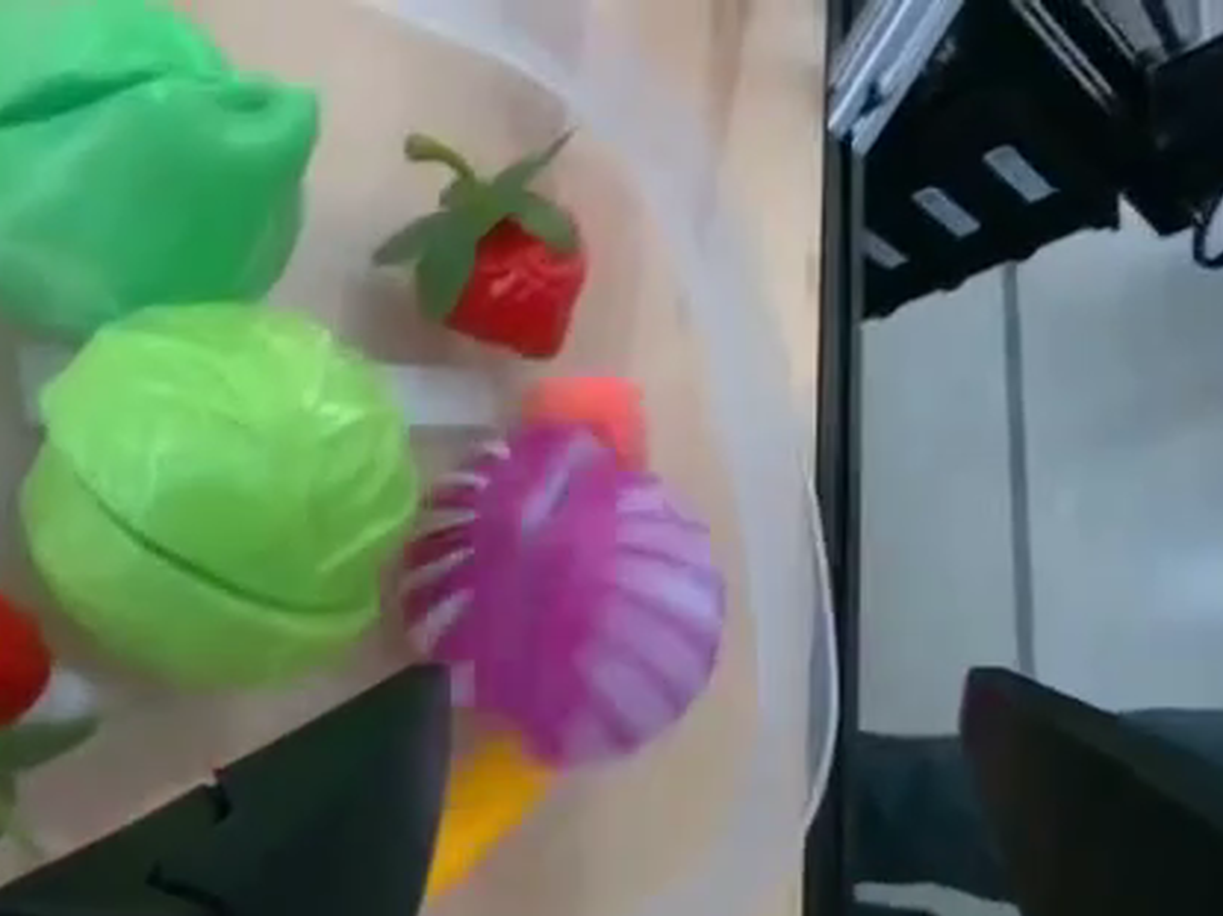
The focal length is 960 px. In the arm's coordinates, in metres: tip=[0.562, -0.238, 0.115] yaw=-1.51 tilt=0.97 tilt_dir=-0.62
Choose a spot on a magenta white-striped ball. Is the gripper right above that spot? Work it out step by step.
Magenta white-striped ball: pixel (567, 602)
Going straight down, the gripper lands at: (329, 776)
Error right in the image ≈ 0.011 m
Error up in the image ≈ 0.023 m
Image right, in the arm's axes = (cos(yaw), sin(yaw)) = (cos(-1.51), sin(-1.51)) = (0.061, -0.998)
Image up, in the arm's axes = (-sin(yaw), cos(yaw)) = (0.998, 0.061)
Move = error right · image right + error up · image up = 0.011 · (0.061, -0.998) + 0.023 · (0.998, 0.061) = (0.024, -0.010) m
Target = tip + move = (0.562, -0.238) + (0.024, -0.010) = (0.586, -0.248) m
Distance to move = √(0.024² + (-0.010)²) = 0.026 m
Lined up (within 0.02 m)? 0.026 ≥ 0.02, so no
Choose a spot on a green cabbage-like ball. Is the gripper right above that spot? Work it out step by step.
Green cabbage-like ball: pixel (89, 160)
Going straight down, the gripper lands at: (329, 776)
Error right in the image ≈ -0.067 m
Error up in the image ≈ 0.060 m
Image right, in the arm's axes = (cos(yaw), sin(yaw)) = (cos(-1.51), sin(-1.51)) = (0.061, -0.998)
Image up, in the arm's axes = (-sin(yaw), cos(yaw)) = (0.998, 0.061)
Move = error right · image right + error up · image up = -0.067 · (0.061, -0.998) + 0.060 · (0.998, 0.061) = (0.056, 0.071) m
Target = tip + move = (0.562, -0.238) + (0.056, 0.071) = (0.618, -0.167) m
Distance to move = √(0.056² + 0.071²) = 0.090 m
Lined up (within 0.02 m)? 0.090 ≥ 0.02, so no
